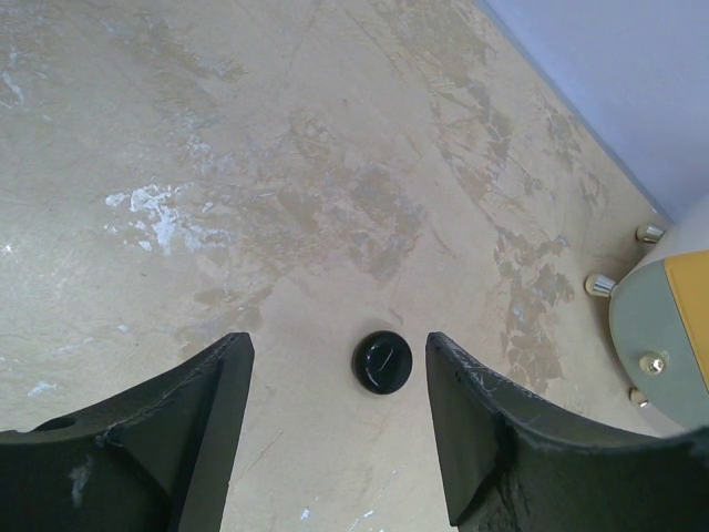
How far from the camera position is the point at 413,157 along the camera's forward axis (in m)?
0.38

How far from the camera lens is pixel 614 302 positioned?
17.30 inches

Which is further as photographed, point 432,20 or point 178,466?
point 432,20

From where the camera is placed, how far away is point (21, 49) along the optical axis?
0.25 metres

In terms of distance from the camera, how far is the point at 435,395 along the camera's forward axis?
130mm

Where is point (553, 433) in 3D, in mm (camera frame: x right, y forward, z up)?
(29, 65, -25)

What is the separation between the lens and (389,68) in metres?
0.37

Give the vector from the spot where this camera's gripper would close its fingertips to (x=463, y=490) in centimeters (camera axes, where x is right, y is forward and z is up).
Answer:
(3.1, -5.2, -2.5)

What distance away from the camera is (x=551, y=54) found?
0.47 meters

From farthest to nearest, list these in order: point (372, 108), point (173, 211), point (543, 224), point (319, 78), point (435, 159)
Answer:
point (543, 224) → point (435, 159) → point (372, 108) → point (319, 78) → point (173, 211)

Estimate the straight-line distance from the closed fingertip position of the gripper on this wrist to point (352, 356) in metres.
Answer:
0.19

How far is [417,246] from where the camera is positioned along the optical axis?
1.219 ft

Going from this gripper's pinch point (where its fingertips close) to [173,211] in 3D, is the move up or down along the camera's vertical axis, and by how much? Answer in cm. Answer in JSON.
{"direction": "up", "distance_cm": 6.3}

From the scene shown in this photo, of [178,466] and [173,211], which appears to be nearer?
[178,466]

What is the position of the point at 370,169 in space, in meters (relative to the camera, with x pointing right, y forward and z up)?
(0.009, 0.354, 0.083)

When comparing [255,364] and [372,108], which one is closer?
[255,364]

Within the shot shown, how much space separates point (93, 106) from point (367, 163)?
193mm

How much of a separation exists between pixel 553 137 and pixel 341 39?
0.26 meters

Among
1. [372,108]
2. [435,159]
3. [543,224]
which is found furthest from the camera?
[543,224]

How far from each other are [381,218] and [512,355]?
0.629ft

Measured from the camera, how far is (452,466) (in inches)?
4.24

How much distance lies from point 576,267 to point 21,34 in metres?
0.51

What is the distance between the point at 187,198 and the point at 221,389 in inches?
8.05

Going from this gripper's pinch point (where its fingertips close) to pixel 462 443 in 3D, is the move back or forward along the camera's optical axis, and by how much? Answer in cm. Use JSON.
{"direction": "back", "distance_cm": 5.1}

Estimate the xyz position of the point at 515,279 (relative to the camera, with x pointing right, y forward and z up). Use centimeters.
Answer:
(15.4, 42.6, -1.0)

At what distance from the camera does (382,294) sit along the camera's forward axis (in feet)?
1.16

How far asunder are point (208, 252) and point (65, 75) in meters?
0.13
